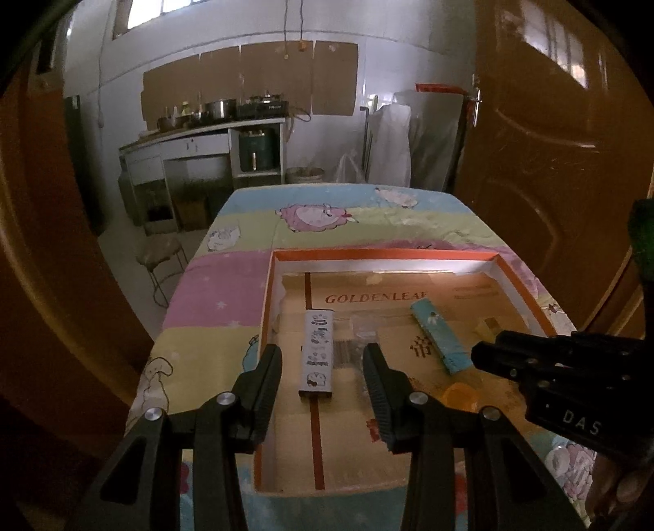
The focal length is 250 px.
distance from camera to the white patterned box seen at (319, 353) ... 0.19 m
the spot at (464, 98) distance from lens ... 0.75 m
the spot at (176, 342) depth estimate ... 0.20 m
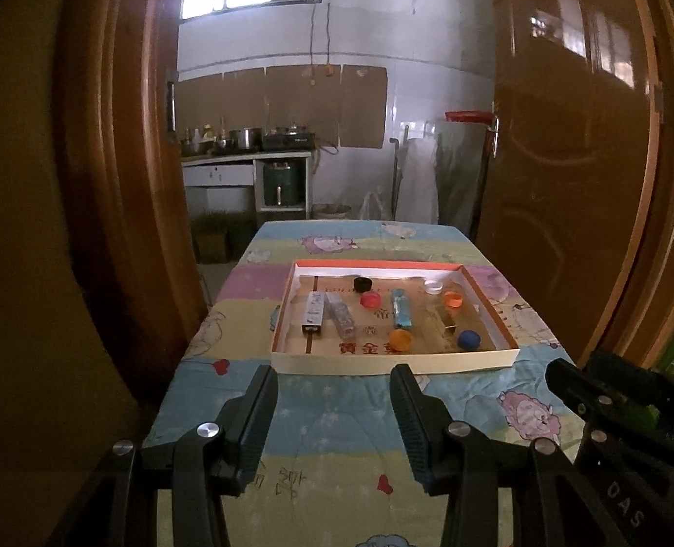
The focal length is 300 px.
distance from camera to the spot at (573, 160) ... 0.57 m
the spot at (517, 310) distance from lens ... 0.44 m
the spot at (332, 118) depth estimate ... 2.02 m
